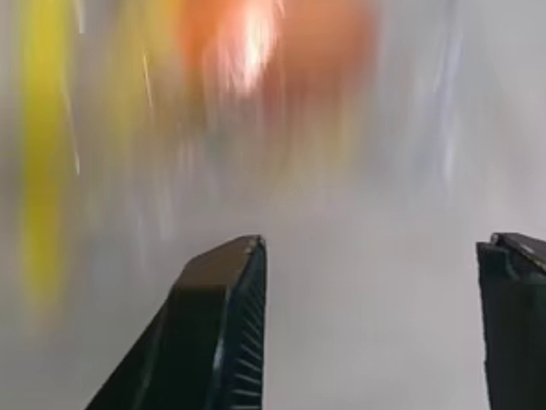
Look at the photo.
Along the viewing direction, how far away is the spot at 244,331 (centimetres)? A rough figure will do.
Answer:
8cm
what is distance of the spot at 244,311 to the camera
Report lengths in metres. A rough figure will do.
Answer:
0.08m
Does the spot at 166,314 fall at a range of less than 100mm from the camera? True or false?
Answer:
true
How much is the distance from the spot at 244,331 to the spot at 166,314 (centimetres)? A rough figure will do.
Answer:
1cm
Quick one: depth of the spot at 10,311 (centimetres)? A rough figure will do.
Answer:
15cm
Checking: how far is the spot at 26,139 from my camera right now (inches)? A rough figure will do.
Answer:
7in
